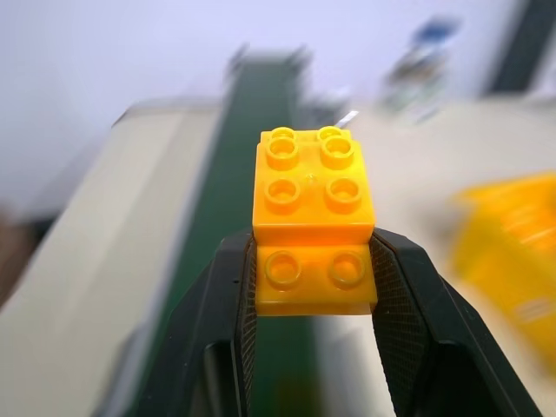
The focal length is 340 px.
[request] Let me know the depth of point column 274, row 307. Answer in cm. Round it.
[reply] 9 cm
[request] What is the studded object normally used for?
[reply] It is normally used as a toy for building things by stacking pieces together.
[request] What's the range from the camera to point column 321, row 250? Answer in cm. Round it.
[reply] 9 cm
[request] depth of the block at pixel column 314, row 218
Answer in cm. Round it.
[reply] 9 cm
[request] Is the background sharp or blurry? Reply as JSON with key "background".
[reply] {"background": "blurry"}
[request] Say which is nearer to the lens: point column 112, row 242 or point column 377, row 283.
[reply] point column 377, row 283
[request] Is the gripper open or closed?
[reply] Closed on an object
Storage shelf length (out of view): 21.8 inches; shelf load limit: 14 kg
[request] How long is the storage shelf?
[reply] The storage shelf is 21.8 inches long.
